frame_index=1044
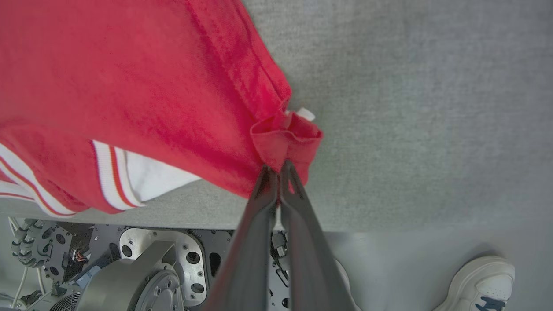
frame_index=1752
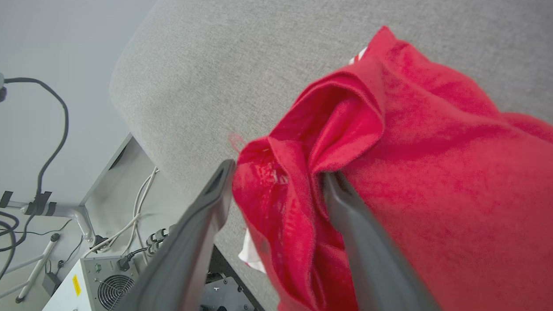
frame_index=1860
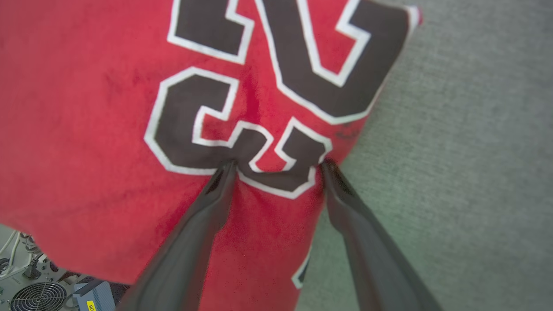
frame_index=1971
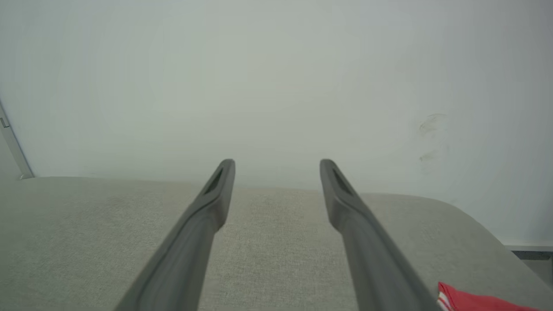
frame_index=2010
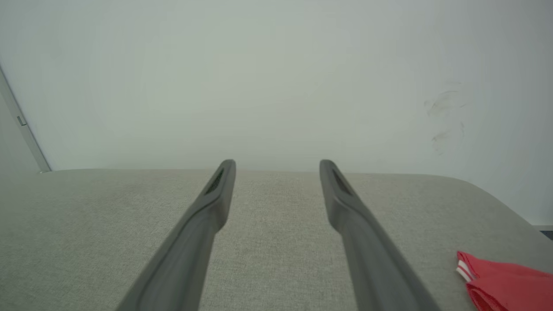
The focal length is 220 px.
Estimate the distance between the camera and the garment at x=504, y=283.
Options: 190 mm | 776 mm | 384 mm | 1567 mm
190 mm

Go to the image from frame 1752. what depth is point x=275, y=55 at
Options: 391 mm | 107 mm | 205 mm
205 mm

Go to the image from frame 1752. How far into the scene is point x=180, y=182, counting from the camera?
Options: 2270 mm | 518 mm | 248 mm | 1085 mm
248 mm

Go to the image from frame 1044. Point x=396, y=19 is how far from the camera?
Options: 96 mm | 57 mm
96 mm

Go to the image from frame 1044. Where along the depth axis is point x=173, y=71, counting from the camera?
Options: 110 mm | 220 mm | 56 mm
110 mm

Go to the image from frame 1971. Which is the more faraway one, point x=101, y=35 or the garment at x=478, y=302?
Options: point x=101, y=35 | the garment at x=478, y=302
point x=101, y=35

